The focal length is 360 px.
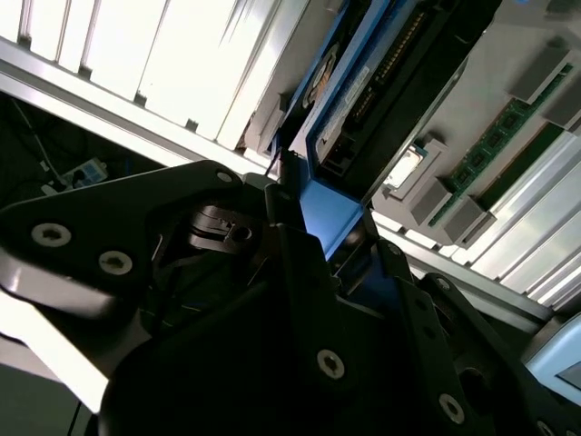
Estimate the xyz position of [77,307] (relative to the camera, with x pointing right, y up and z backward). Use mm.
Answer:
(-37, -16, -62)

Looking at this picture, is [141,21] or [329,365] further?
[141,21]

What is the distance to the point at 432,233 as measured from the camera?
1.019ft

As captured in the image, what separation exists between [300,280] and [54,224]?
0.050 m

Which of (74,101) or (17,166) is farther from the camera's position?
(17,166)

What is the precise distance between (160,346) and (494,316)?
408 mm

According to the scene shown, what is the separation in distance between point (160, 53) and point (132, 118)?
0.053 m

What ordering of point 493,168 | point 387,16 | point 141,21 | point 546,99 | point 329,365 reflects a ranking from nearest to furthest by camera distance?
point 329,365, point 387,16, point 141,21, point 546,99, point 493,168

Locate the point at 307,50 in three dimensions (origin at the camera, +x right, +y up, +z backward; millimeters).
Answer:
(12, 110, -238)

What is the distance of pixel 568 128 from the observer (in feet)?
0.798

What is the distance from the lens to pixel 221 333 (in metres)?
0.069

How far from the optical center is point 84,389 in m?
0.061

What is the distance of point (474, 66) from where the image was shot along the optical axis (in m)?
0.241

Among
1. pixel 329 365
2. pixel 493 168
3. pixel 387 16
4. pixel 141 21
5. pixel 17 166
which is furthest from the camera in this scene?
pixel 17 166

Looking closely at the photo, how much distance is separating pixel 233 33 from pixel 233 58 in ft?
0.052

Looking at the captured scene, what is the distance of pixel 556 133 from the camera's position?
25.5cm

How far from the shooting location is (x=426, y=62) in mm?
108

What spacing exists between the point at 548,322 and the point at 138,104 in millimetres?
451

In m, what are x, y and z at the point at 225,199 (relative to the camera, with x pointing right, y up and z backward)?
(-0.019, 0.005, -0.105)

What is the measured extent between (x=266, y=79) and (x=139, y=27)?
89 millimetres

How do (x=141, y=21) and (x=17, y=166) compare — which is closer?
(x=141, y=21)

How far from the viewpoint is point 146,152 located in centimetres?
27.7

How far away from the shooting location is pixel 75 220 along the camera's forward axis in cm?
7.1
